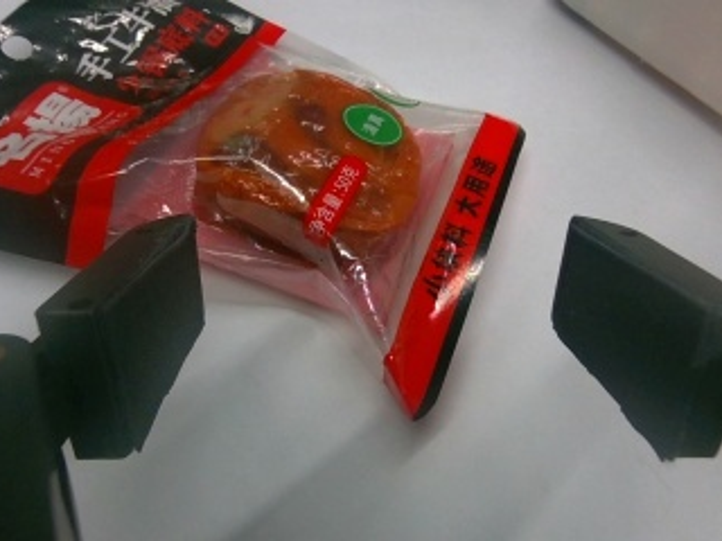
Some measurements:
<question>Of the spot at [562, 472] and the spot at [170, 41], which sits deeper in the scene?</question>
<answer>spot at [170, 41]</answer>
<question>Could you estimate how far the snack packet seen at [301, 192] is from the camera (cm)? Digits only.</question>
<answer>11.5</answer>
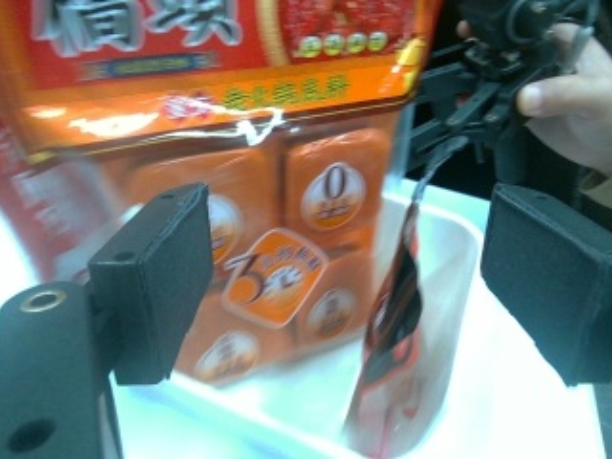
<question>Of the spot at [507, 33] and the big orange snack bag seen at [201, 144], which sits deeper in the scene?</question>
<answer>spot at [507, 33]</answer>
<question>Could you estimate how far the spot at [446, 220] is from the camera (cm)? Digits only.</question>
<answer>25.3</answer>
